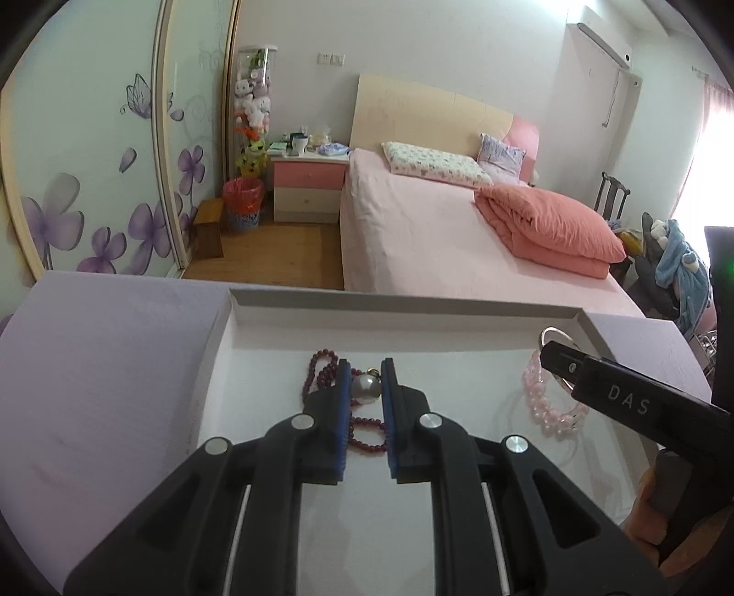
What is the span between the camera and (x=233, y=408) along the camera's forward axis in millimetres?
146

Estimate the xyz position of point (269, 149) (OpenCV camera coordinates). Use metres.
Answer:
(-0.606, -0.938, 1.510)

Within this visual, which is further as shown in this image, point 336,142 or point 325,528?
point 336,142

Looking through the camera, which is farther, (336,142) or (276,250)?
(336,142)

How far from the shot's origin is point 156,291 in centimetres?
20.3

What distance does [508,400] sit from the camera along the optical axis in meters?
0.179

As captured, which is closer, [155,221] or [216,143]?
[155,221]

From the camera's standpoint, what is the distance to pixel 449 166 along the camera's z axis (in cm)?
149.7

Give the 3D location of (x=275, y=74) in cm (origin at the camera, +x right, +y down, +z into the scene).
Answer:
(-59.9, -147.7, 134.5)

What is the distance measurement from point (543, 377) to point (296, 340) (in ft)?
0.641

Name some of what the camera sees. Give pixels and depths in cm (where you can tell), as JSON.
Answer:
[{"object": "grey pearl pendant", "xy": [366, 388]}, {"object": "lilac tabletop", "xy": [115, 367]}, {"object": "red bin", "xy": [243, 202], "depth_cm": 148.7}, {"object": "pink bed", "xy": [436, 239], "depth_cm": 99.5}, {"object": "flowered wardrobe", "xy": [92, 184]}, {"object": "pink bracelet", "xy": [542, 404]}]

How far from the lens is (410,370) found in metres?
0.190

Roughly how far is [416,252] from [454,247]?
17.3 cm

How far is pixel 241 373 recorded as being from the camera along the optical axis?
6.50 inches

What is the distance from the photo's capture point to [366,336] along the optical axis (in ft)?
0.662

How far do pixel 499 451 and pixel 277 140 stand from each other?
207.2cm

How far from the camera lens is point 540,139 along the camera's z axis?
1.769 meters

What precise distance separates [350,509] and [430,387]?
0.316 feet
